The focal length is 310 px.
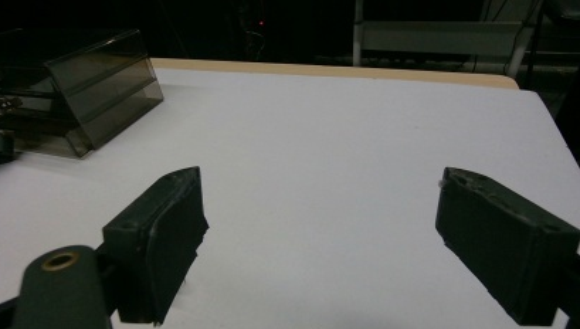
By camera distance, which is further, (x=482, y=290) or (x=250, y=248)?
(x=250, y=248)

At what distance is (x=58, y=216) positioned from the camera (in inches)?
11.13

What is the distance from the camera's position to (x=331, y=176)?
0.951ft

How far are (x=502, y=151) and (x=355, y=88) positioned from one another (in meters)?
0.197

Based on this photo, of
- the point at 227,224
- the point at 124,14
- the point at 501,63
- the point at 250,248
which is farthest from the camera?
the point at 501,63

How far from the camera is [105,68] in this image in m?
0.361

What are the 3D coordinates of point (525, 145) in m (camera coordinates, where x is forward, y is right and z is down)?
(0.298, 0.231, -0.019)

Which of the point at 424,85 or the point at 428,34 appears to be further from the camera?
the point at 428,34

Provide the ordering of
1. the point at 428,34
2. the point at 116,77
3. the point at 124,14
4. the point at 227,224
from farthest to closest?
the point at 124,14
the point at 428,34
the point at 116,77
the point at 227,224

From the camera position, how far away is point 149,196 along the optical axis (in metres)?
0.076

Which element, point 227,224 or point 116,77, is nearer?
point 227,224

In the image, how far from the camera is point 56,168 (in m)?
0.346

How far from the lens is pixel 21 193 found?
0.315m

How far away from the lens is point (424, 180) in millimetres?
274

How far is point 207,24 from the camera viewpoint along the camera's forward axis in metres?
1.689

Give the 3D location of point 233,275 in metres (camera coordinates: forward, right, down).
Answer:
(0.218, -0.040, 0.079)

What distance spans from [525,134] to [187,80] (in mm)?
465

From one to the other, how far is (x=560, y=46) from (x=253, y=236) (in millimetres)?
2278

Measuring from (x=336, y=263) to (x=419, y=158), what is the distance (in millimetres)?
144

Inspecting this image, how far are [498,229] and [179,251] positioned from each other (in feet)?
0.254

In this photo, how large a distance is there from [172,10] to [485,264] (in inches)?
72.37

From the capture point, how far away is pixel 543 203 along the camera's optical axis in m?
0.240

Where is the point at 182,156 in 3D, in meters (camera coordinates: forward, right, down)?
(0.338, -0.118, -0.008)
